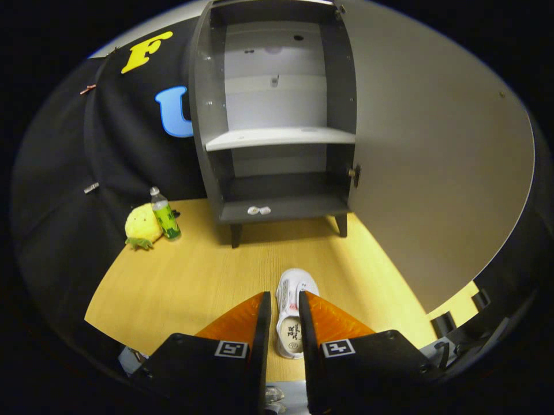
What distance separates the green bottle at column 165, row 216 from the camera (centimetres)?
53.1 centimetres.

how far away is pixel column 308, row 154 from the dark bottom board at column 287, row 208
I need it in centimetres.
32.2 centimetres.

Between the wooden worktop at column 188, row 276 and the green bottle at column 165, row 216, what's the distance (centimetres)?
23.2 centimetres.

